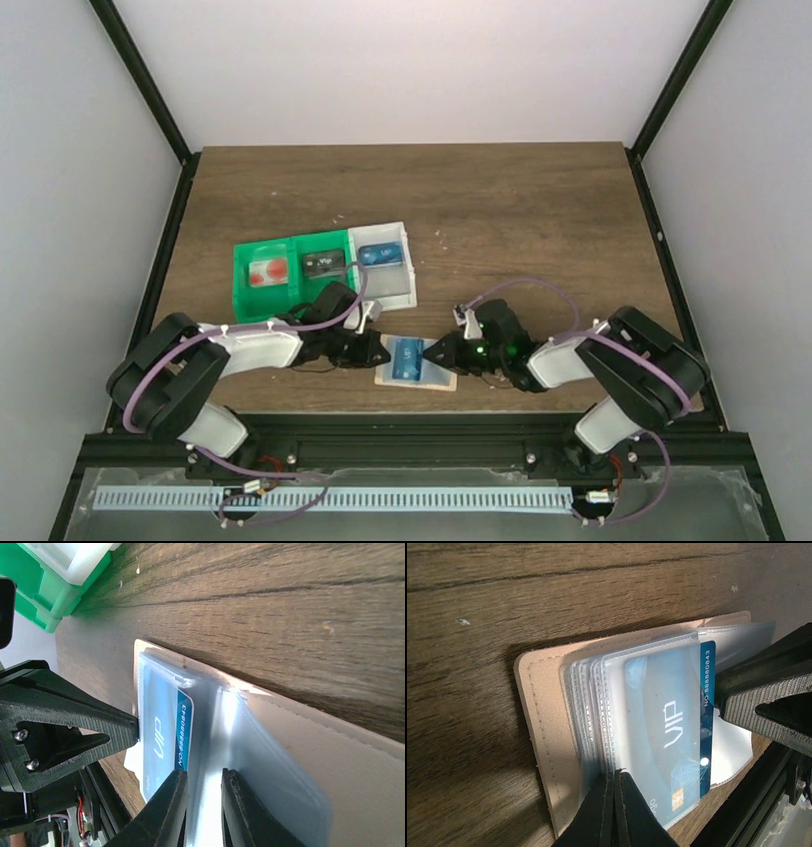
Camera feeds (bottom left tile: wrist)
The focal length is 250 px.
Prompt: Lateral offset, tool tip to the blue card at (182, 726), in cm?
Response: I'd say 1.0 cm left.

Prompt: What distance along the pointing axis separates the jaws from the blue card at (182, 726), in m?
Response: Something like 0.024 m.

